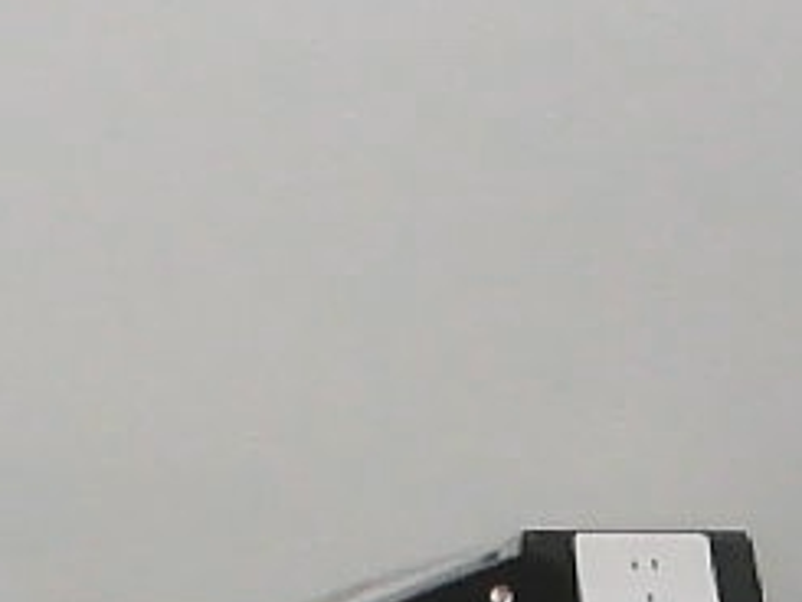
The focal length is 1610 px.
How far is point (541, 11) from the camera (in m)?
0.915
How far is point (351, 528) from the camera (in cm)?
105.2
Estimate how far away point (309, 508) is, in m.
1.045
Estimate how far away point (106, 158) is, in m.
0.951
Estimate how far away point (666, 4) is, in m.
0.915
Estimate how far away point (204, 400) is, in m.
1.016
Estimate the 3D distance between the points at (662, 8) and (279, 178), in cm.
23.8
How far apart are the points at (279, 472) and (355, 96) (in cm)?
24.1
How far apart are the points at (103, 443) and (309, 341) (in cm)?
14.9
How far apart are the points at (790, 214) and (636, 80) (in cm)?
12.6
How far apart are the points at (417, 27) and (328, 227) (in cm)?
12.5
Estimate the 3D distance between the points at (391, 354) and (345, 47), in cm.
18.8
